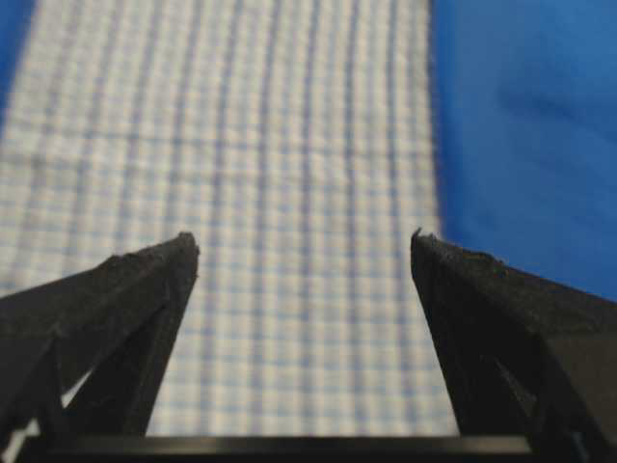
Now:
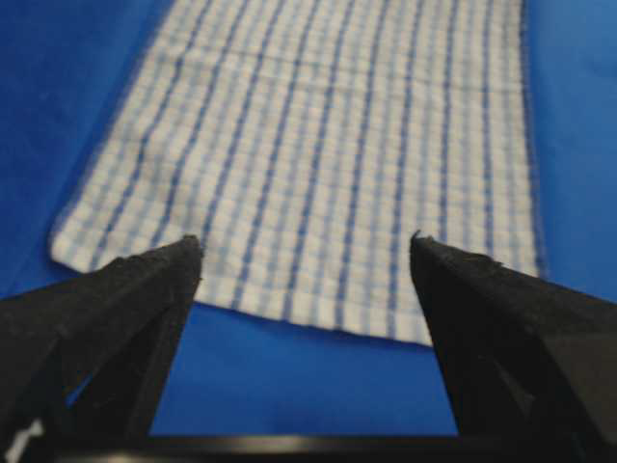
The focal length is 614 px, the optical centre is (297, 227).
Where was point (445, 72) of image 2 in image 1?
[346, 135]
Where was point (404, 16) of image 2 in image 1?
[295, 55]
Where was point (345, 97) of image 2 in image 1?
[236, 186]
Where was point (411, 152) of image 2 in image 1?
[315, 254]
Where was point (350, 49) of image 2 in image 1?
[236, 115]
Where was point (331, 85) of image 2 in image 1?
[218, 170]
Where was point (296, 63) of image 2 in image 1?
[175, 142]
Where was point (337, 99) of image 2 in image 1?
[228, 190]
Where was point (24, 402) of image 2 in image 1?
on the gripper
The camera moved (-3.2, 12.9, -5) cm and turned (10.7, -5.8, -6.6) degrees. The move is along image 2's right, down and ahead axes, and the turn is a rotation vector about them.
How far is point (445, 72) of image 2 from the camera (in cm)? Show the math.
Same point in image 1: (346, 135)
Lens distortion: small
Corrected for the turn = (346, 135) rotated by (-10.7, 5.8, 6.6) degrees = (412, 260)
Parallax in y = 260 - 72 = 188 px
Pixels from centre = 260 - 227 = 33 px
Depth = (focal length · move down - pixels from centre · move ahead) / parallax = (614 · 12.9 - 33 · (-5)) / 188 = (7920.6 - (-165)) / 188 = 8085.6 / 188 = 43.0 cm
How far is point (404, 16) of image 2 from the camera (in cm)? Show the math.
Same point in image 1: (295, 55)
Lens distortion: small
Corrected for the turn = (295, 55) rotated by (-10.7, 5.8, 6.6) degrees = (369, 177)
Parallax in y = 177 - 16 = 161 px
Pixels from centre = 177 - 227 = -50 px
Depth = (focal length · move down - pixels from centre · move ahead) / parallax = (614 · 12.9 - (-50) · (-5)) / 161 = (7920.6 - 250) / 161 = 7670.6 / 161 = 47.6 cm
